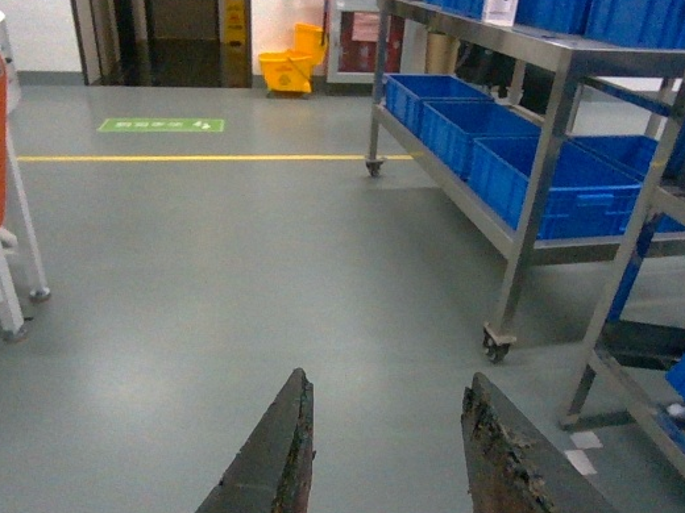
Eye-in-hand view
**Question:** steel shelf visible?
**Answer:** yes

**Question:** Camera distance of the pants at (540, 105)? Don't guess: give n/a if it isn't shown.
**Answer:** n/a

